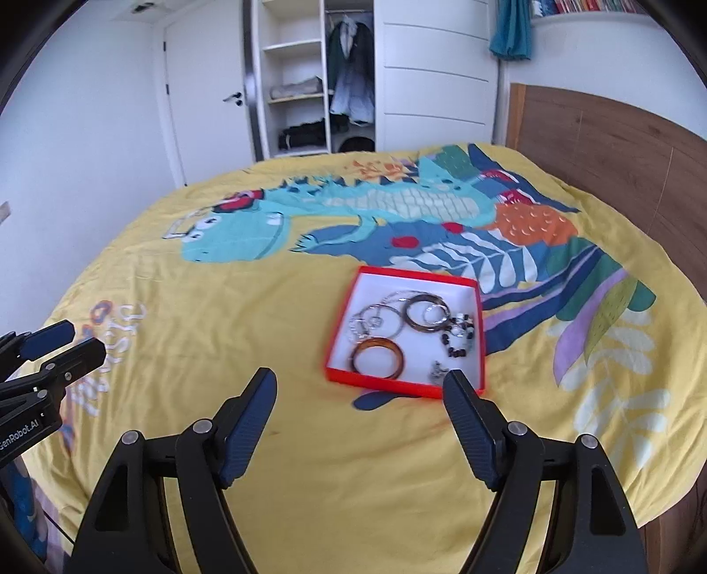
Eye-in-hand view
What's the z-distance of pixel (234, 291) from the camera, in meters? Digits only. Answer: 0.486
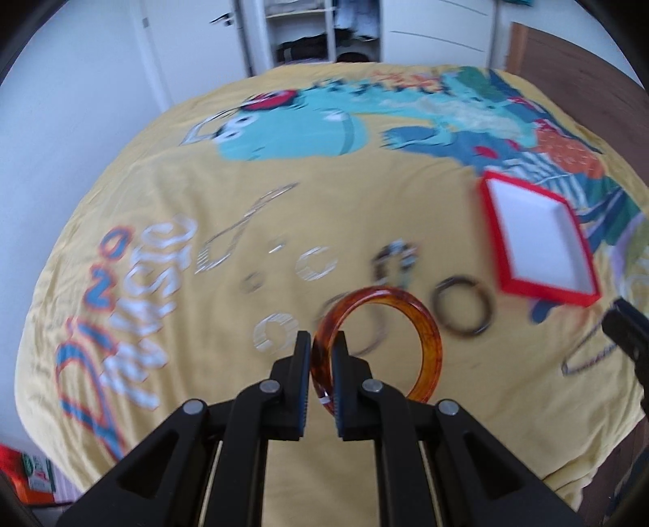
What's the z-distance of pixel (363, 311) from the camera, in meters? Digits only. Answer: 0.259
